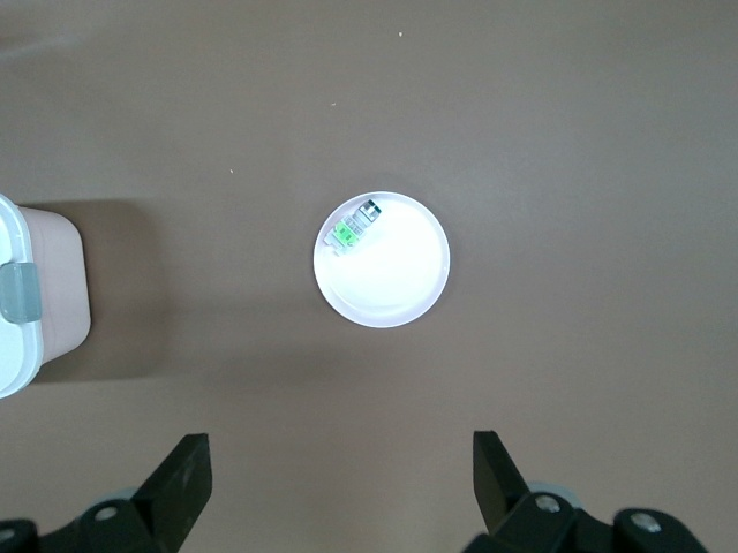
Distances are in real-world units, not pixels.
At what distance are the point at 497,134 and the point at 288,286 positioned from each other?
1.161ft

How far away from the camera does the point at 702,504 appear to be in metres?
0.644

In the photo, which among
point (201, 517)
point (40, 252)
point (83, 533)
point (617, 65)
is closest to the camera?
point (83, 533)

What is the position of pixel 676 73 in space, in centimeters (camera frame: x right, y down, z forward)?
(40.8, -27.5, 59.2)

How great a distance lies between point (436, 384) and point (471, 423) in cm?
7.7

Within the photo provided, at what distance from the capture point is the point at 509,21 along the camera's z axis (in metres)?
0.590

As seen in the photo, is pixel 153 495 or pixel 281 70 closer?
pixel 153 495

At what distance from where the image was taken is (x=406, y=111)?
602mm

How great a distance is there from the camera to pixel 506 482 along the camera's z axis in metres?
0.116

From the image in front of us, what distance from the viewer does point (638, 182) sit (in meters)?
0.605

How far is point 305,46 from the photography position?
0.597m

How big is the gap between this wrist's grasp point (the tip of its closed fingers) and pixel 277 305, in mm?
481

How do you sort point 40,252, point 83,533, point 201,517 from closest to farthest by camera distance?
point 83,533
point 40,252
point 201,517

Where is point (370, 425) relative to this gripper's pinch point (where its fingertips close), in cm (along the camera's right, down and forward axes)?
(0.9, 15.2, 47.7)

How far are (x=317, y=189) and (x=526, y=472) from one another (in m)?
0.504

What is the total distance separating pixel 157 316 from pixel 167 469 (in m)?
0.566

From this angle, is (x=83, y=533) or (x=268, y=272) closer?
(x=83, y=533)

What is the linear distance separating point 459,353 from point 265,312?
0.279m

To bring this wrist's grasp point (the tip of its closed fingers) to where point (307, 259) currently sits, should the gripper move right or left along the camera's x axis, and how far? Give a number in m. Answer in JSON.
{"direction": "left", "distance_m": 0.079}

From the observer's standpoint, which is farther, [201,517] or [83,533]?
[201,517]

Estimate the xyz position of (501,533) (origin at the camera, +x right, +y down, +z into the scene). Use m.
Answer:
(0.027, 0.053, 0.092)

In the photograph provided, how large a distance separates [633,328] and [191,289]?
624mm

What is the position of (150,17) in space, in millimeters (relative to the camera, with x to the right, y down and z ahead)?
(-299, -352, 597)

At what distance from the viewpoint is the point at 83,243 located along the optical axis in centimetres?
62.4

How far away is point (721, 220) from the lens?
23.92 inches

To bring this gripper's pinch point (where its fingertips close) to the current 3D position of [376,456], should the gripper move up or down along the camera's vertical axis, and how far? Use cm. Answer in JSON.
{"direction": "down", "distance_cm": 19.9}

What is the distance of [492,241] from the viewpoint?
2.019 feet
